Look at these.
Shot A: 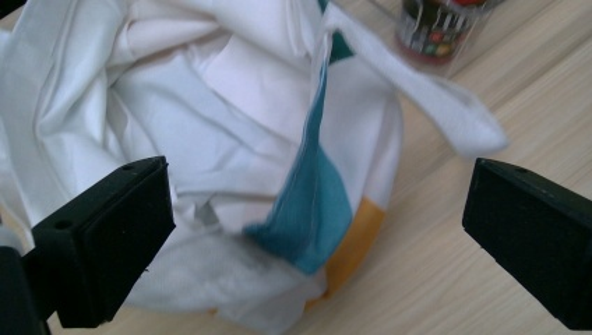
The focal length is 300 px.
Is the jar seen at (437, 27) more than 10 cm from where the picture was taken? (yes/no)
yes
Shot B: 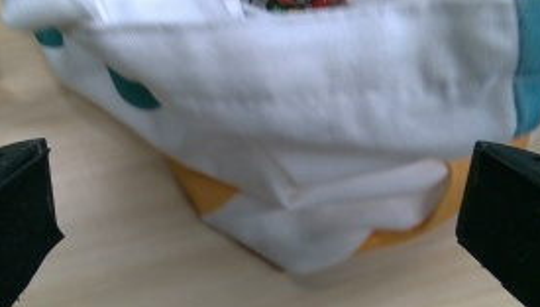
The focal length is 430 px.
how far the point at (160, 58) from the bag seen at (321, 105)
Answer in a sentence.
They're about 4.7 cm apart.
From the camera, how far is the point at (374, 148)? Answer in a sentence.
I'd say 13.0 cm.
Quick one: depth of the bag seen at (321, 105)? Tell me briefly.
Around 12.2 cm.
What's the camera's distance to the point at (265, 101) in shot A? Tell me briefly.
Depth: 26.1 cm.
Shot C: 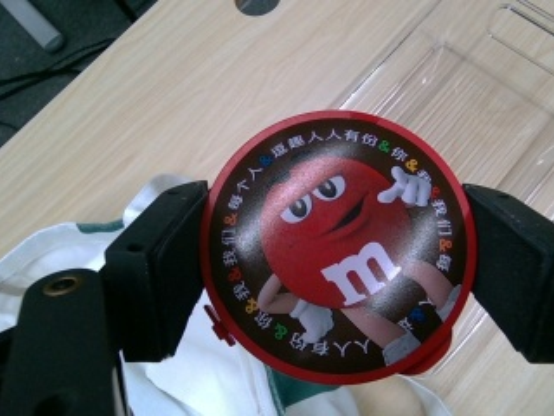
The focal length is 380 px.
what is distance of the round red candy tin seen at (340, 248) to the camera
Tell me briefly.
8.2 cm or so.
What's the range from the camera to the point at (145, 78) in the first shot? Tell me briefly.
Around 28.6 cm.
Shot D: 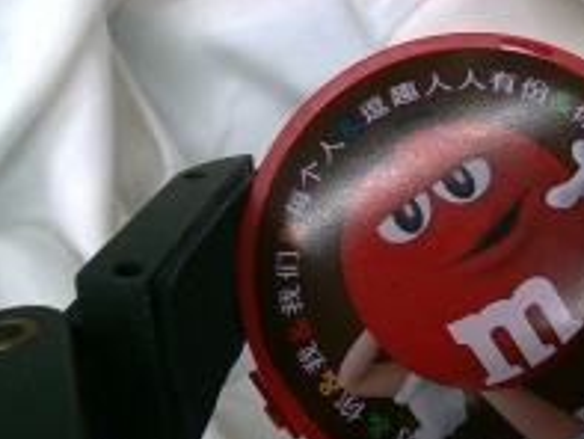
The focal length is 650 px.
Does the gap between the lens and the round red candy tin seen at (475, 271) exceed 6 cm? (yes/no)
yes
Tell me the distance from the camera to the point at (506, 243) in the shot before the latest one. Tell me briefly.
Somewhere near 7.5 cm.
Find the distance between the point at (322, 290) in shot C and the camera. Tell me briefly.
8.0 cm.
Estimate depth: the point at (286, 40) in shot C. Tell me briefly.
37.8 cm, roughly.
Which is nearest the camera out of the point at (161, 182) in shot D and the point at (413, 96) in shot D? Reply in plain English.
The point at (413, 96) in shot D, by the look of it.
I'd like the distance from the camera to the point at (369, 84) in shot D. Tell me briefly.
Maybe 7.9 cm.
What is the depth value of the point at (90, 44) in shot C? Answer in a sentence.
The camera is 127.1 cm from the point at (90, 44) in shot C.
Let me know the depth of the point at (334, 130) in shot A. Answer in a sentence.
The depth is 17.0 cm.
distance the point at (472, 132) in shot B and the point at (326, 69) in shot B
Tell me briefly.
Roughly 4.5 cm in a straight line.
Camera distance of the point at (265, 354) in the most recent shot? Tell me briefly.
8.1 cm or so.
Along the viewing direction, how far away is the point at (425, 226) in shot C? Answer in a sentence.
Its depth is about 8.0 cm.
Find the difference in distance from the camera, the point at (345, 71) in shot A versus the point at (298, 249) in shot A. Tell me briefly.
Just about 4.8 cm.
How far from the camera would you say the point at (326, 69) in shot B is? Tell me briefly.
Around 11.9 cm.
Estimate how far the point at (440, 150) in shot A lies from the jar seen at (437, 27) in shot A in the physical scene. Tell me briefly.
Best guess: 8.7 cm.
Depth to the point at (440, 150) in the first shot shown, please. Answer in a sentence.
The depth is 22.9 cm.
